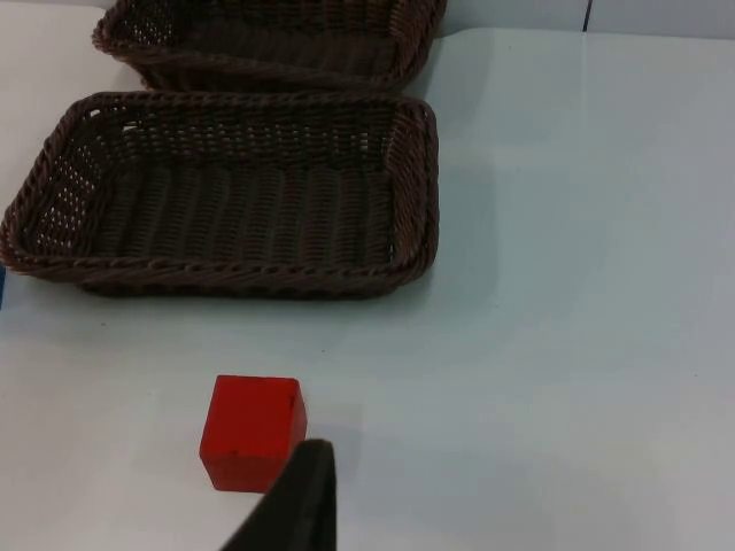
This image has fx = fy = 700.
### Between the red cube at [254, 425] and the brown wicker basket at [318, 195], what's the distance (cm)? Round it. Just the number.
23

